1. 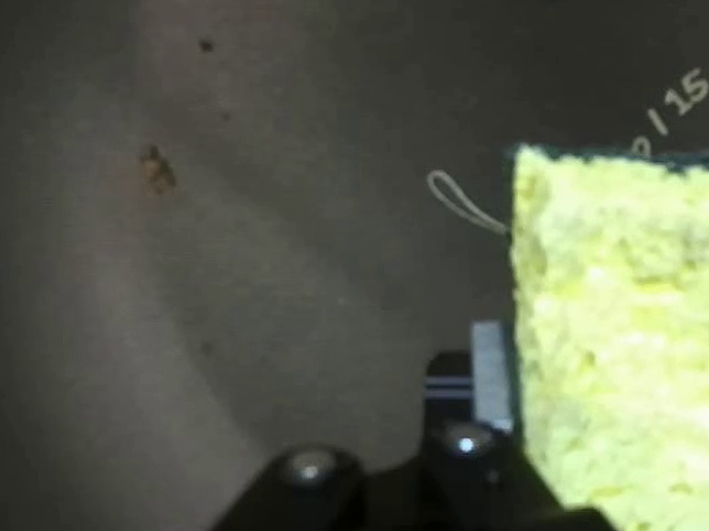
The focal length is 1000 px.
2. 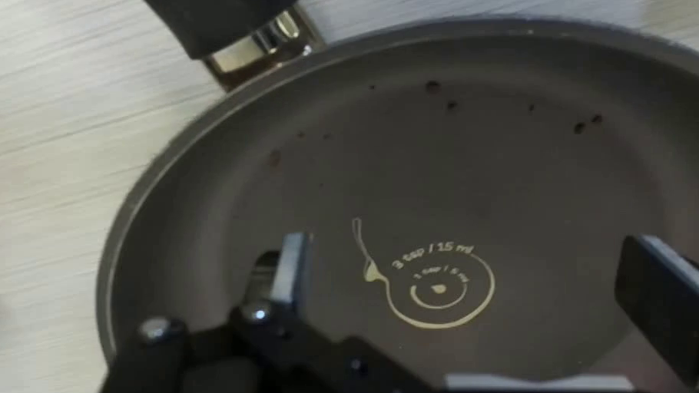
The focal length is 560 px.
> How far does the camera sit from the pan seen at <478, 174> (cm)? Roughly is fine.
26 centimeters
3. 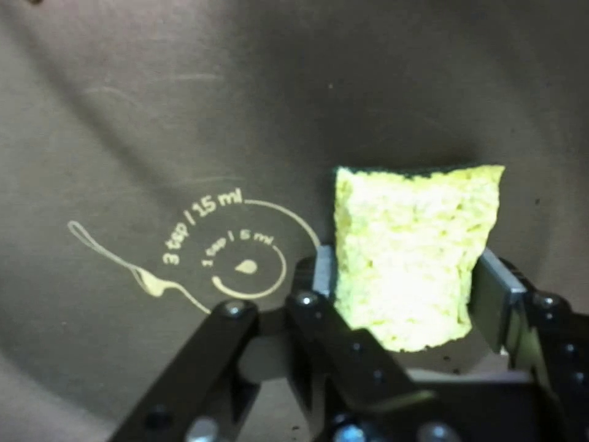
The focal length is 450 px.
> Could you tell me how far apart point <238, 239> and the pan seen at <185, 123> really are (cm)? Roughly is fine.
4 centimeters
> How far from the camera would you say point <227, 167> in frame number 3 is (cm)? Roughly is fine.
15 centimeters
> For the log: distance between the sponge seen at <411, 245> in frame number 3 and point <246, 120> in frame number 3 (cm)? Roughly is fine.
6 centimeters
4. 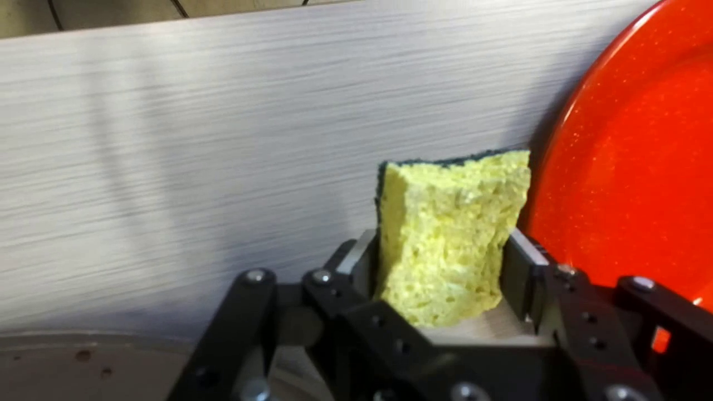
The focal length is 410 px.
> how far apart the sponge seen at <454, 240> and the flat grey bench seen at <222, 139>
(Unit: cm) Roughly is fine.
11 centimeters
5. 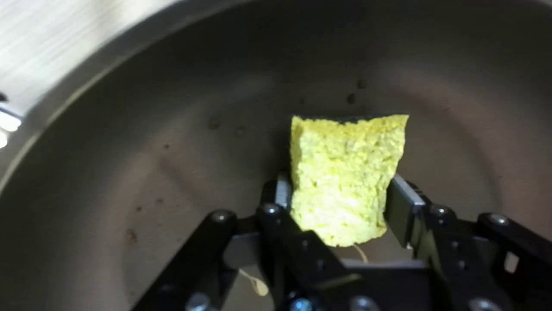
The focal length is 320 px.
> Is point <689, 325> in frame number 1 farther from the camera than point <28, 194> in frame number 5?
yes
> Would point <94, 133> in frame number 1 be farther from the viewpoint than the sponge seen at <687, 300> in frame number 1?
yes
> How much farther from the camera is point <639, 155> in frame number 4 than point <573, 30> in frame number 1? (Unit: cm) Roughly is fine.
7 centimeters
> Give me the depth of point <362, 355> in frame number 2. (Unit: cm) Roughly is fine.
10 centimeters
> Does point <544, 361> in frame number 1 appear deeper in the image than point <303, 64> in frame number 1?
no
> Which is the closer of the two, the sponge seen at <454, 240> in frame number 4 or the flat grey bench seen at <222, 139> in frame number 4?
the sponge
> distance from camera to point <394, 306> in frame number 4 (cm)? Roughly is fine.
10 centimeters
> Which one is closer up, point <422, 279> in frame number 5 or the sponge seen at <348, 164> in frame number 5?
point <422, 279> in frame number 5
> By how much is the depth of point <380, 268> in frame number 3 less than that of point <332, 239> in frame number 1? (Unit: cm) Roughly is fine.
5 centimeters
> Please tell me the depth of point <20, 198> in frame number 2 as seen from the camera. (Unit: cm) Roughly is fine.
28 centimeters
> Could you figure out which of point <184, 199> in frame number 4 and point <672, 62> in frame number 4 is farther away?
point <672, 62> in frame number 4
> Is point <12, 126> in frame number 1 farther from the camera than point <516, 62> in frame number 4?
no
